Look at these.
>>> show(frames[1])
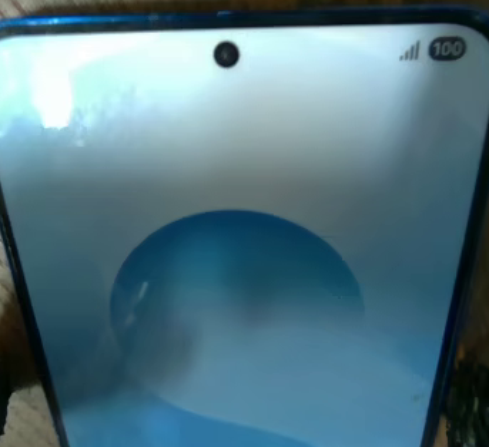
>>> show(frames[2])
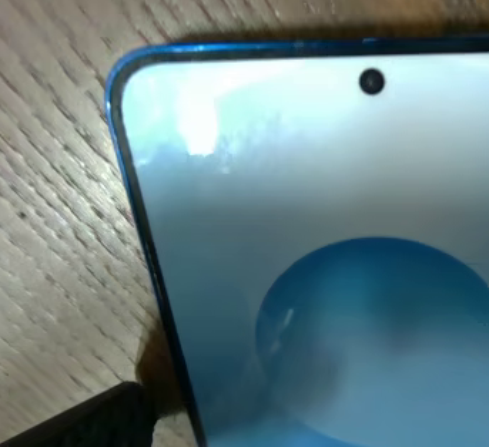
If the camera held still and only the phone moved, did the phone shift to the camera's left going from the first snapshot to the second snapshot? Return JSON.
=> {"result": "no"}
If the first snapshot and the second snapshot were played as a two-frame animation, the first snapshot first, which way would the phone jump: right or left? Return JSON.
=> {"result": "right"}
